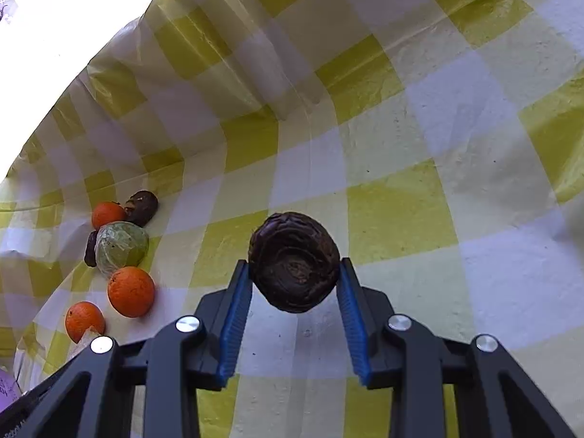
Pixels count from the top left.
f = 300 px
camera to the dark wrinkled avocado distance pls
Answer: Approx. 114 mm
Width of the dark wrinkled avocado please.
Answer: Approx. 36 mm
